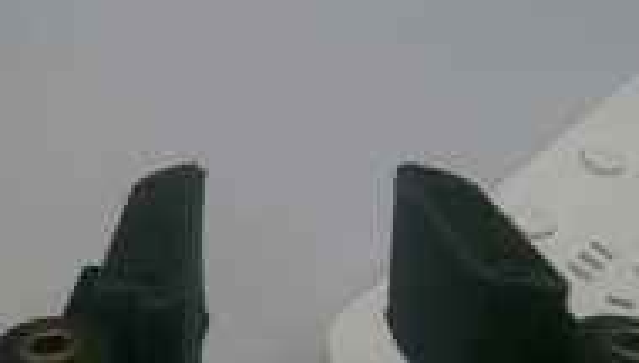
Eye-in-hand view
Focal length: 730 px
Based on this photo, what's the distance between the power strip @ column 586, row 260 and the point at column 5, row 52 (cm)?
The actual distance between the power strip @ column 586, row 260 and the point at column 5, row 52 is close to 27.1 centimeters.
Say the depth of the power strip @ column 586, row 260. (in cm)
The distance from the camera to the power strip @ column 586, row 260 is 24.4 centimeters.
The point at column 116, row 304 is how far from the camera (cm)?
The distance between the lens and the point at column 116, row 304 is 7.6 centimeters.
